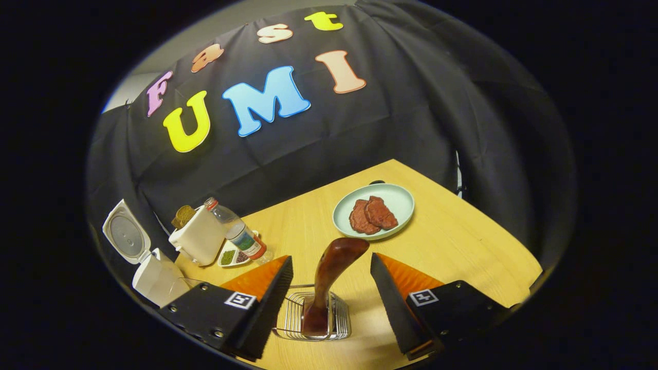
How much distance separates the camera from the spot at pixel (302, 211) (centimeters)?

It's about 55.0cm away.

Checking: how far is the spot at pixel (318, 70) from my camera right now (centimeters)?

The depth is 61.3cm.

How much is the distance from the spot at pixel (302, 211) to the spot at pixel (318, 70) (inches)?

Straight line: 29.4in.

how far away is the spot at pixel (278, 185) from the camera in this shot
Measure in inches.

32.8in.

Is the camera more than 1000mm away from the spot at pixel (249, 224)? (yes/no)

no

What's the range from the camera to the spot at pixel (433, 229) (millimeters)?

It's roughly 280mm from the lens.

